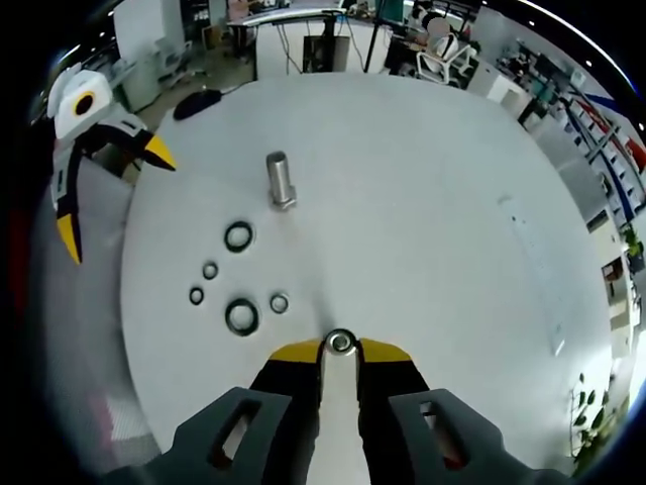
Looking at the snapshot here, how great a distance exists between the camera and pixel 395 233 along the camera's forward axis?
0.734 ft

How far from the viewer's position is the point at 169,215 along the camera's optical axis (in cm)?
21.0

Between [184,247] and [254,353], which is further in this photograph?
[184,247]

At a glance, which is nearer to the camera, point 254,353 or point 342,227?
point 254,353

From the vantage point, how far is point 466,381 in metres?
0.162

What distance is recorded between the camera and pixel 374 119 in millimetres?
312

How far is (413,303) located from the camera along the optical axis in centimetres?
19.4

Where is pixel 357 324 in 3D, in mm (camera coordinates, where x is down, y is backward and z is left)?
(70, -183, -24)

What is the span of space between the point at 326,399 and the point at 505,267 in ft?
0.892

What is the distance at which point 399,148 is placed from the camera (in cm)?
28.6

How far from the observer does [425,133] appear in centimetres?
31.4

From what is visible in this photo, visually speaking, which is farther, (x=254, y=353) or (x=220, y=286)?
(x=220, y=286)

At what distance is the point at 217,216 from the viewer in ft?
0.704

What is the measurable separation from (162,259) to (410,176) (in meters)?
0.326

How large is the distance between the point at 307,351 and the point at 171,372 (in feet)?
0.589

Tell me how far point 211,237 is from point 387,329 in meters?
0.200

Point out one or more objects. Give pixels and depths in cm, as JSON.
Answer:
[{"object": "small washer", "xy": [342, 343], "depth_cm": 11.6}]

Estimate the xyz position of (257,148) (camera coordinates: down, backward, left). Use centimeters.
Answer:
(-13.6, -26.2, 10.1)
